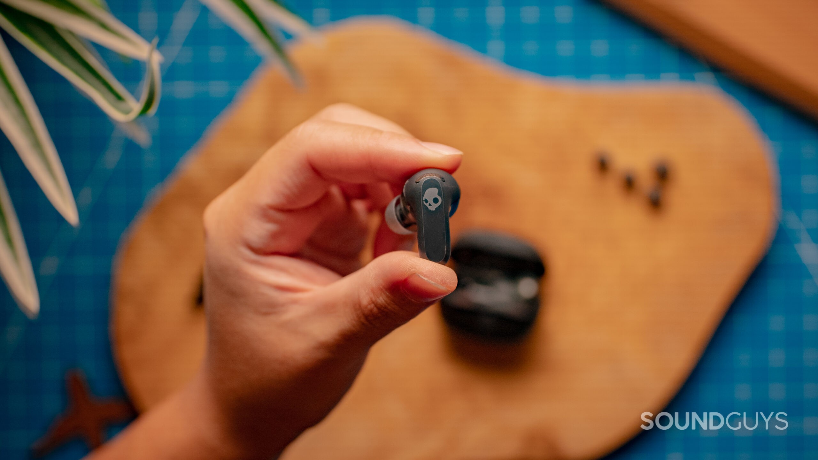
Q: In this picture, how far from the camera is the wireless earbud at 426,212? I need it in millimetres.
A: 207
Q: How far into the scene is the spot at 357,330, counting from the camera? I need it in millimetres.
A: 243
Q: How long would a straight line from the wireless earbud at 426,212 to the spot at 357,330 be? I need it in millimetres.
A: 63
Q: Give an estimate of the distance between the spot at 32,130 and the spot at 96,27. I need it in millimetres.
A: 58
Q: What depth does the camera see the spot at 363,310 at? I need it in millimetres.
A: 237
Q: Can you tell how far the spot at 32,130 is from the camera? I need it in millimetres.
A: 267
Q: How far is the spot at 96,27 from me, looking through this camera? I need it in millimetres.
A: 290
